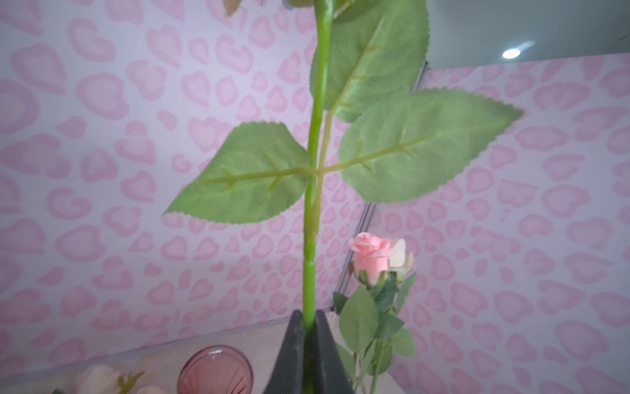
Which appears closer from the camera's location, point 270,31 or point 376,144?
point 376,144

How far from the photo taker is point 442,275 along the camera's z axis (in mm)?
673

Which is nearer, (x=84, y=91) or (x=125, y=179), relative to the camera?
(x=84, y=91)

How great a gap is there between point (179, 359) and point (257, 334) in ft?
0.698

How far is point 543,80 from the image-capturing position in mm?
561

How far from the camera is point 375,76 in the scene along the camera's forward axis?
0.080 metres

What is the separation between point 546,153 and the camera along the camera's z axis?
0.539m

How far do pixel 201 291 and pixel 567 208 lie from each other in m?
0.906

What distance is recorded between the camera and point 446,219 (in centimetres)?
68.3

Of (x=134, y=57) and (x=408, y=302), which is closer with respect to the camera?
(x=134, y=57)

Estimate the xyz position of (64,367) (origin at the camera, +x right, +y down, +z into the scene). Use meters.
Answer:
(-0.491, 0.324, 0.445)

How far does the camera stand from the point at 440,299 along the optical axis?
66.6cm

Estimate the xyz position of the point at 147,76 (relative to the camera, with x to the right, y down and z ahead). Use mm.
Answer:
(-299, -212, 414)

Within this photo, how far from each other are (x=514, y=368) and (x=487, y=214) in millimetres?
351

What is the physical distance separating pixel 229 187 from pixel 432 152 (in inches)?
2.58

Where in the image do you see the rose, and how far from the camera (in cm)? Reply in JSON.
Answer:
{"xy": [315, 171], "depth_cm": 7.7}

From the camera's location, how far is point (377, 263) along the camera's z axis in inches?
9.94

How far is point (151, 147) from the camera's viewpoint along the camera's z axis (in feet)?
1.463
